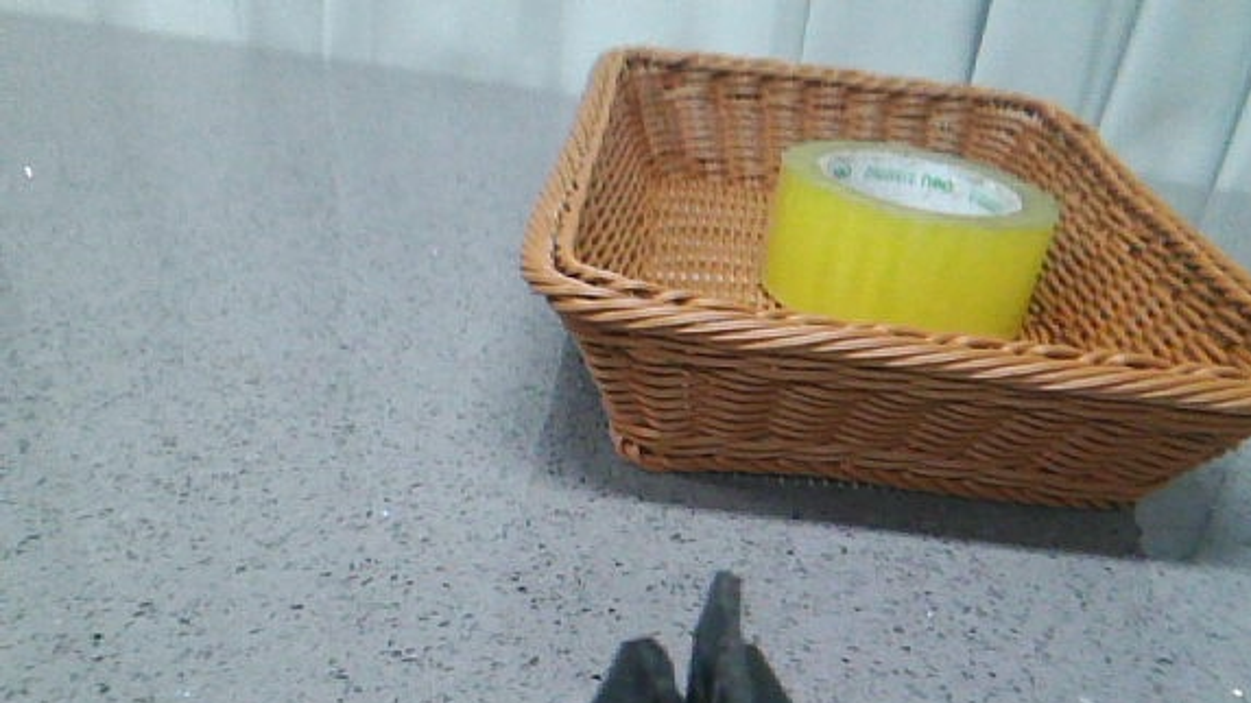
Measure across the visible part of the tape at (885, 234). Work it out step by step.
Actual size ≈ 10.5 cm
Opposite edges: (772, 220), (1045, 254)
Size in the image = √((1045 − 772)² + (254 − 220)²) = 275 px
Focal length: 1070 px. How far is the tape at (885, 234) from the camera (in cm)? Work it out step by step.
Distance from the camera = focal length × actual size / size in the image = 1070 × 10.5 / 275 = 40.9 cm
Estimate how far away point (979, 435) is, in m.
0.317
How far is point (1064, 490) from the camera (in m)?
0.340
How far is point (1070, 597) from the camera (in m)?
0.312
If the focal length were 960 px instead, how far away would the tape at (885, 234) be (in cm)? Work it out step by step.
Distance from the camera = focal length × actual size / size in the image = 960 × 10.5 / 275 = 36.7 cm
